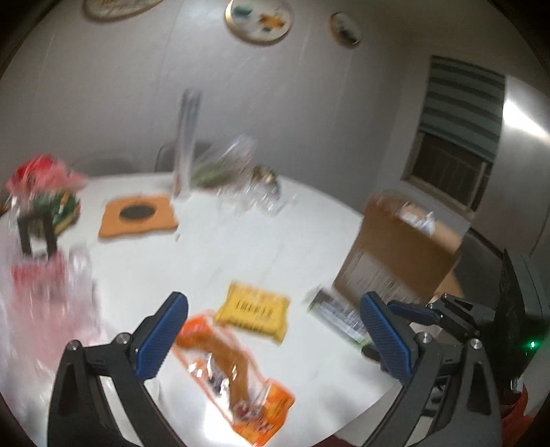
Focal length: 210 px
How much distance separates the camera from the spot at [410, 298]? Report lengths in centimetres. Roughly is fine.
24 cm
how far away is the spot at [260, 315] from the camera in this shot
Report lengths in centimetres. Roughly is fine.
26 cm
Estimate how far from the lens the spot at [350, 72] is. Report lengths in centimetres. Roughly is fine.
117 cm
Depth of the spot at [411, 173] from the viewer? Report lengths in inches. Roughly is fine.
67 in
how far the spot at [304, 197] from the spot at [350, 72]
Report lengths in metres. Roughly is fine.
1.23 m
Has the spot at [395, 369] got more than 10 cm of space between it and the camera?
no
